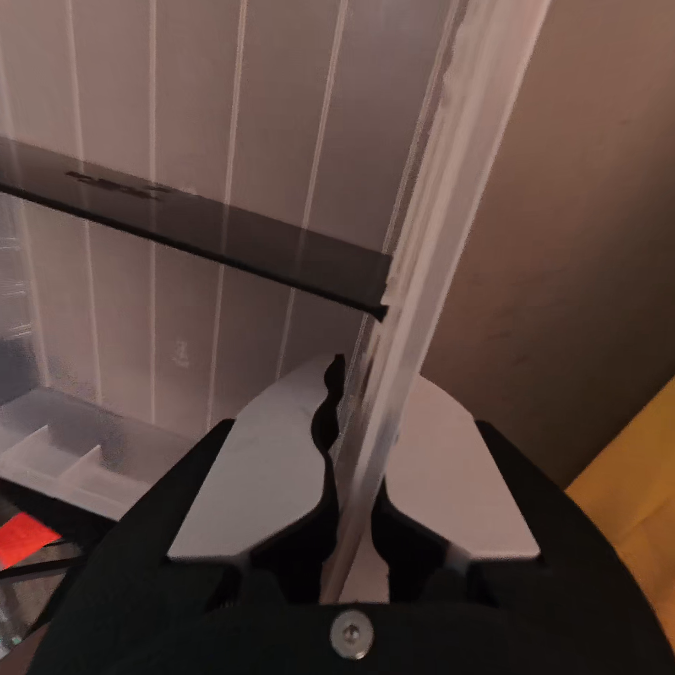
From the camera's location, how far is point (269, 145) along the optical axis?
0.162 metres

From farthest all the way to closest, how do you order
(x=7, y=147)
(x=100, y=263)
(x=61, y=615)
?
(x=100, y=263)
(x=7, y=147)
(x=61, y=615)

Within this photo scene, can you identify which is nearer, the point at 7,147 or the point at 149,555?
the point at 149,555

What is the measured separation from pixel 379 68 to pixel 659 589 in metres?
0.178

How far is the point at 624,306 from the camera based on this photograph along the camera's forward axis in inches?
5.17

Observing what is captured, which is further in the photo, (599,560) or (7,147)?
(7,147)

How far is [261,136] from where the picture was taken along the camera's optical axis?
0.162 metres

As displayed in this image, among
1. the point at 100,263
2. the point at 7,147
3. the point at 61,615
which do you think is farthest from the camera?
the point at 100,263

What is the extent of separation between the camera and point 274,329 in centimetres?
18.2

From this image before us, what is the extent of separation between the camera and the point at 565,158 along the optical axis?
0.126 m

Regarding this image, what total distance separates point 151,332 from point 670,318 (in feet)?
0.756

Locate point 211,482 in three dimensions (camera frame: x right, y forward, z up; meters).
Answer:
(-0.026, 0.076, -0.031)

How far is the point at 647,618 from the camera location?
48mm

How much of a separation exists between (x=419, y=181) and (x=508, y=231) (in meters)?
0.038

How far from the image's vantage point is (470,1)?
12.1 cm

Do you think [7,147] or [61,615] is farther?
[7,147]

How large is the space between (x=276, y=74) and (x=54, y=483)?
20.8 cm

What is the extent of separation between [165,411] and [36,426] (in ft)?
0.211

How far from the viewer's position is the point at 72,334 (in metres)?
0.214

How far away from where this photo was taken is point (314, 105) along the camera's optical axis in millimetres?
151

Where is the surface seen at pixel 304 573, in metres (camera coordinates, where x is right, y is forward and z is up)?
(-0.007, 0.070, -0.048)

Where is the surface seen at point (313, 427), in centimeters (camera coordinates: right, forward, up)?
(-0.6, 9.2, -2.3)

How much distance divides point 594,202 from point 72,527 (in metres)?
0.409
